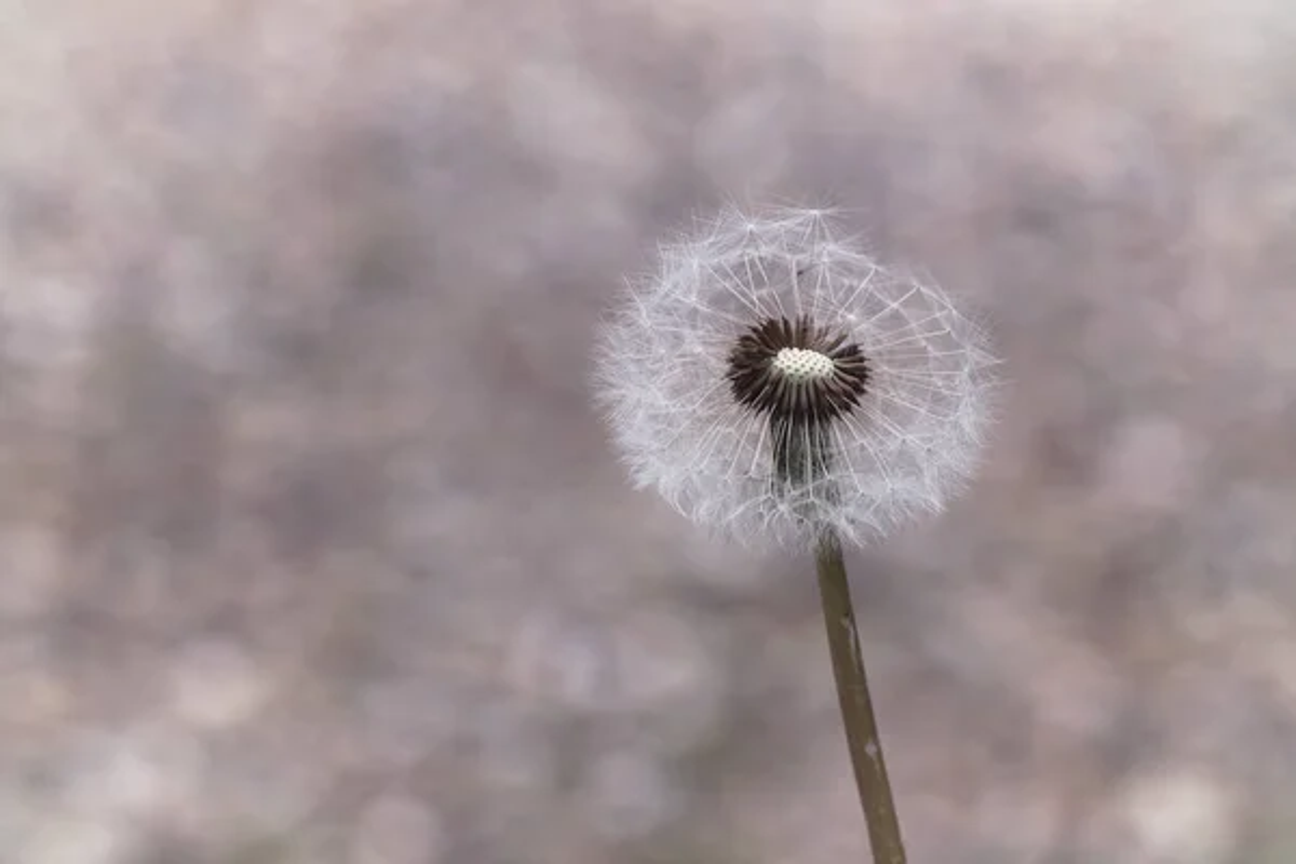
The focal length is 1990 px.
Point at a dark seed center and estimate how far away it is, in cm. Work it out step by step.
Pixel: (798, 370)
Edge pixels: (729, 361), (867, 381)
Apparent size = √((867 - 729)² + (381 - 361)²) = 139 px
True size ≈ 1.5 cm
Depth = focal length × true size / apparent size = 1990 × 1.5 / 139 = 21.5 cm
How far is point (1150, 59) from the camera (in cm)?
24.5
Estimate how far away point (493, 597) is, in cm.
22.9
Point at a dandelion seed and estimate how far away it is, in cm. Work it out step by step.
Pixel: (791, 383)
Edge pixels: (601, 335), (981, 430)
Apparent size = √((981 - 601)² + (430 - 335)²) = 392 px
True size ≈ 4.2 cm
Depth = focal length × true size / apparent size = 1990 × 4.2 / 392 = 21.3 cm
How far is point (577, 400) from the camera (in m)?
0.23
